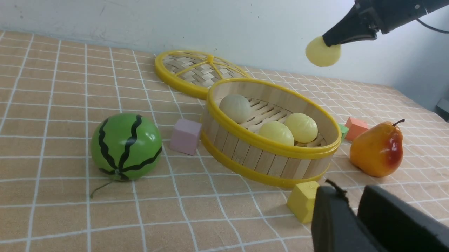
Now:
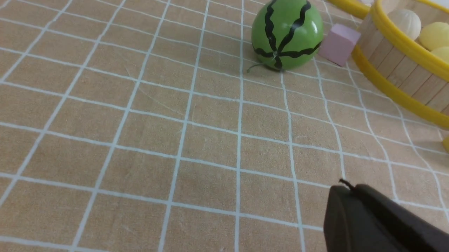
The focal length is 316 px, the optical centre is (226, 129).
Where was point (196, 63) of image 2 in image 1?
[34, 200]
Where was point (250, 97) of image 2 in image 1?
[98, 222]
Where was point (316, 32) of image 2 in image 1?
[153, 140]
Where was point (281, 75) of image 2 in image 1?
[133, 184]
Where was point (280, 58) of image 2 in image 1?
[124, 173]
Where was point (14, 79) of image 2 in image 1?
out of view
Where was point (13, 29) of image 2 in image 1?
out of view
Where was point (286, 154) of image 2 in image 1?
out of view
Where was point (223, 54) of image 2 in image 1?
[66, 179]
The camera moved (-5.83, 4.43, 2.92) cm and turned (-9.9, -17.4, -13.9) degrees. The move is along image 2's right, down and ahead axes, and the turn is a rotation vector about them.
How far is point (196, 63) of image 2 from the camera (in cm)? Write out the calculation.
Same point in image 1: (34, 200)
Lens distortion: small
Without the rotation = (34, 200) rotated by (9.9, 17.4, 13.9) degrees = (145, 108)
Parallax in x = 145 - 196 = -51 px
Pixels from centre = 145 - 226 = -81 px
Depth = (focal length * move right - pixels from centre * move ahead) / parallax = (316 * (-5.83) - (-81) * 2.92) / (-51) = (-1842.28 - (-236.52)) / (-51) = -1605.76 / (-51) = 31.5 cm
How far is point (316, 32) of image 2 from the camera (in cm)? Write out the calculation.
Same point in image 1: (153, 140)
Lens distortion: small
Without the rotation = (153, 140) rotated by (9.9, 17.4, 13.9) degrees = (255, 79)
Parallax in x = 255 - 316 = -61 px
Pixels from centre = 255 - 226 = 29 px
Depth = (focal length * move right - pixels from centre * move ahead) / parallax = (316 * (-5.83) - 29 * 2.92) / (-61) = (-1842.28 - 84.68) / (-61) = -1926.96 / (-61) = 31.6 cm
